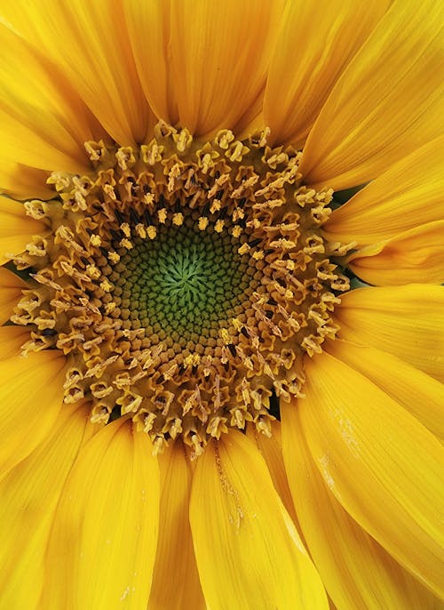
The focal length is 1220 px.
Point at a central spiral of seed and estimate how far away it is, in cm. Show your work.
Location: (181, 284)
Edge pixels: (24, 345), (320, 233)
Size in the image = sqrt((320 - 24)^2 + (345 - 233)^2) = 316 px
Physical size: about 6.0 cm
Depth = focal length * physical size / size in the image = 1220 * 6.0 / 316 = 23.2 cm
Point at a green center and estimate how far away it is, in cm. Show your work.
Location: (184, 283)
Edge pixels: (114, 293), (255, 272)
Size in the image = sqrt((255 - 114)^2 + (293 - 272)^2) = 143 px
Physical size: about 2.7 cm
Depth = focal length * physical size / size in the image = 1220 * 2.7 / 143 = 23.0 cm
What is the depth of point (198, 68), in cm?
21.0
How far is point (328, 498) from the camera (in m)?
0.218
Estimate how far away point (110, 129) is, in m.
0.218
